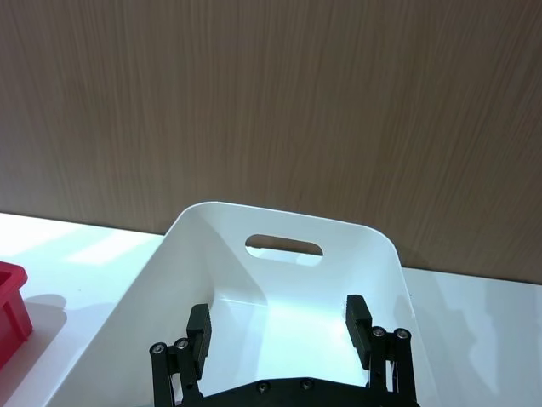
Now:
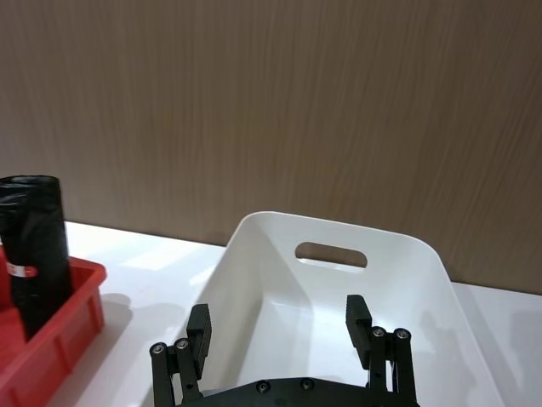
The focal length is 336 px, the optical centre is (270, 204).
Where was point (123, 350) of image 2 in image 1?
[51, 360]
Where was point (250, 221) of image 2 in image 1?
[192, 213]
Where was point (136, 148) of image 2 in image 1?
[70, 129]
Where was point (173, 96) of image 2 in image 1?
[105, 69]
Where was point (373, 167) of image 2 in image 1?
[332, 150]
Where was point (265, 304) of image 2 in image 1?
[217, 300]
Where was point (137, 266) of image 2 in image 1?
[77, 260]
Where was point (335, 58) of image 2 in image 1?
[286, 25]
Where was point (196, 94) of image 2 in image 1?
[131, 66]
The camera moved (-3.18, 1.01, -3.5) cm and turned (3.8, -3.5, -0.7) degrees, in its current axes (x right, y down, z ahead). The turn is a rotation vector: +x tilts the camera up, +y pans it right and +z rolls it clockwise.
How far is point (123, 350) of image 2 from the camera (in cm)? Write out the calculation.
Match in image 1: (51, 360)
Lens distortion: small
Corrected for the turn = (51, 360) rotated by (-3.8, 3.5, 0.7) degrees = (71, 379)
Disparity in x = 71 - 123 = -52 px
Pixels from centre = 71 - 270 = -199 px
Depth = (focal length * move right - pixels from centre * move ahead) / disparity = (336 * (-3.18) - (-199) * (-3.5)) / (-52) = (-1068.48 - 696.5) / (-52) = -1764.98 / (-52) = 33.9 cm
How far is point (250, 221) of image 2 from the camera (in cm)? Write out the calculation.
Match in image 1: (192, 213)
Lens distortion: small
Corrected for the turn = (192, 213) rotated by (-3.8, 3.5, 0.7) degrees = (213, 234)
Disparity in x = 213 - 250 = -37 px
Pixels from centre = 213 - 270 = -57 px
Depth = (focal length * move right - pixels from centre * move ahead) / disparity = (336 * (-3.18) - (-57) * (-3.5)) / (-37) = (-1068.48 - 199.5) / (-37) = -1267.98 / (-37) = 34.3 cm
